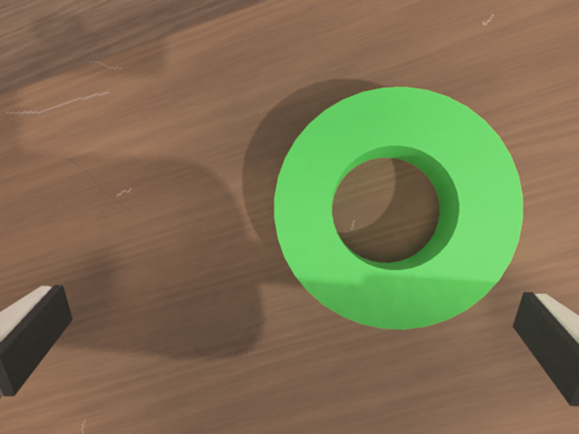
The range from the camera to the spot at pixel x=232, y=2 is 765 millimeters.
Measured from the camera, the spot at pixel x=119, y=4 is 792 millimeters away.
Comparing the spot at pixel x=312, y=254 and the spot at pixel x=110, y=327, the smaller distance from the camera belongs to the spot at pixel x=312, y=254.
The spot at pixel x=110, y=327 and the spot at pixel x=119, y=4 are 853 millimeters apart.
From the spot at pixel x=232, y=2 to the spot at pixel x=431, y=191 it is 778 millimeters.
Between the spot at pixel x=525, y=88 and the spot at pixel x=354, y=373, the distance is 99 millimeters.
